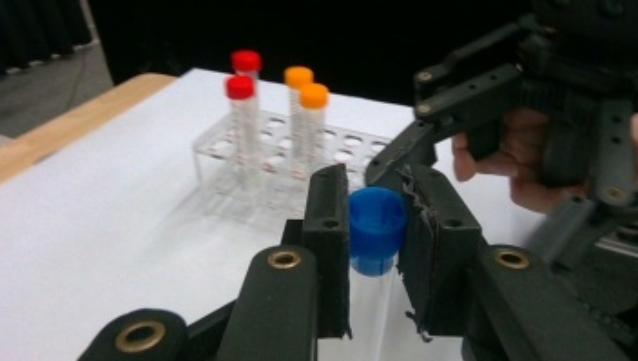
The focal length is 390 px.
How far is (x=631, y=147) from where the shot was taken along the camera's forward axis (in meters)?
0.135

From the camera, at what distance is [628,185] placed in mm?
127

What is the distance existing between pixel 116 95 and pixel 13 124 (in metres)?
1.457

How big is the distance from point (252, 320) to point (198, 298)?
25.2cm

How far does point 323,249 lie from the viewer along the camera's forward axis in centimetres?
7.6

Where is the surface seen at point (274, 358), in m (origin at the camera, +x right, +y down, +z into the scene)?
(-0.006, 0.022, 0.049)

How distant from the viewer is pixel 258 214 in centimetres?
35.3

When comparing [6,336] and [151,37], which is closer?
[6,336]

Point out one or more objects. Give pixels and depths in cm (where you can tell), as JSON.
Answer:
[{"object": "clear rack", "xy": [270, 153]}, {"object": "blue-capped tube", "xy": [370, 240], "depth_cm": 9.0}]

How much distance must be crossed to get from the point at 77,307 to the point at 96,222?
0.292ft

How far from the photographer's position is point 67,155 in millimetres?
428

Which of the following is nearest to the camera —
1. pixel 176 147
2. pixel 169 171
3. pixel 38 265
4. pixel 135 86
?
pixel 38 265

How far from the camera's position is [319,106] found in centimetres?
28.8

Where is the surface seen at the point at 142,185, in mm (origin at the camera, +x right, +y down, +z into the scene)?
(-171, 5, 388)

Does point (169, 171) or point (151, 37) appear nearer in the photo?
point (169, 171)

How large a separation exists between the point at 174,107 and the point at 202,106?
3.4cm

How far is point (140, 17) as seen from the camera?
4.425 feet

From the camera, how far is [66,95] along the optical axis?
189.4cm
